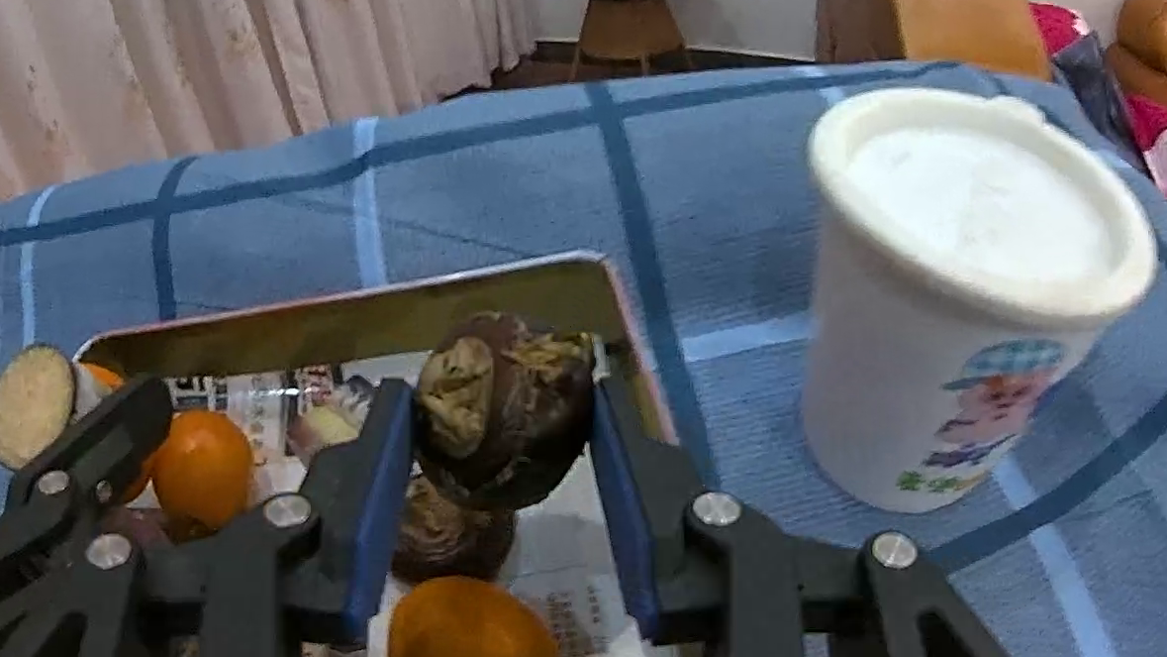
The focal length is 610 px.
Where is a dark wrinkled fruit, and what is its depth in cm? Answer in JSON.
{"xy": [506, 389], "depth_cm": 10.9}
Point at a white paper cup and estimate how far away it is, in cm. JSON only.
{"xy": [979, 247], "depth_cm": 9.7}
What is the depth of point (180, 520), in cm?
15.7
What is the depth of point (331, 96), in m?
1.566
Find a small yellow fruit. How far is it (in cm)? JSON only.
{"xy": [467, 649], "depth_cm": 11.0}
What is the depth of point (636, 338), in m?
0.154
